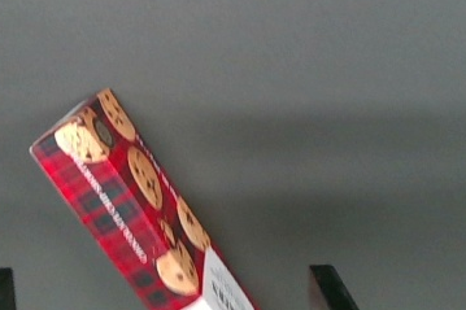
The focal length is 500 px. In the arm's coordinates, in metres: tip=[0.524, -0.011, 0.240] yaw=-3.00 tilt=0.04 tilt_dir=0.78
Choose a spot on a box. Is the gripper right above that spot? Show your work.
Box: at (94, 155)
Spot straight below the gripper: (186, 118)
Error right in the image ≈ -0.053 m
Error up in the image ≈ -0.006 m
Image right, in the arm's axes = (cos(yaw), sin(yaw)) = (cos(-3.00), sin(-3.00)) = (-0.990, -0.141)
Image up, in the arm's axes = (-sin(yaw), cos(yaw)) = (0.141, -0.990)
Move = error right · image right + error up · image up = -0.053 · (-0.990, -0.141) + (-0.006) · (0.141, -0.990) = (0.052, 0.013) m
Goal = tip + move = (0.524, -0.011) + (0.052, 0.013) = (0.576, 0.002) m
Length of the move = √(0.052² + 0.013²) = 0.054 m
Lined up (within 0.02 m)? 0.054 ≥ 0.02, so no
